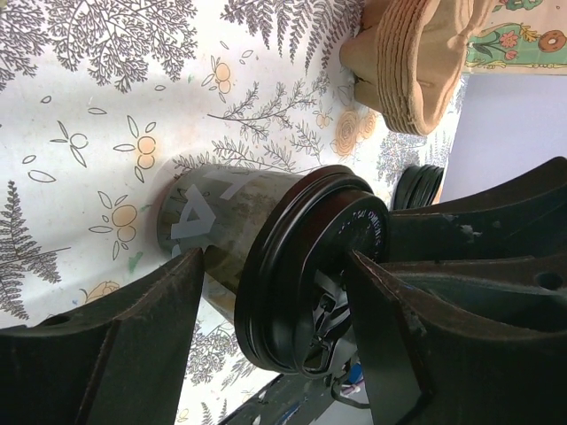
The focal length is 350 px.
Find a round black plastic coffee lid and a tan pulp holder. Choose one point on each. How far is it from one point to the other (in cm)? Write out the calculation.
Round black plastic coffee lid: at (331, 188), depth ≈ 13.8 cm
Tan pulp holder: at (406, 55), depth ≈ 22.0 cm
Difference in the image plane ≈ 11.0 cm
Depth difference = 22.0 − 13.8 = 8.2 cm
Distance = √(difference in the image plane² + depth difference²) = √(11.0² + 8.2²) = 13.7 cm
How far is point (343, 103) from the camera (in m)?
0.30
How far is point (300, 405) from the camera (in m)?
0.41
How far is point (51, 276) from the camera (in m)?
0.15
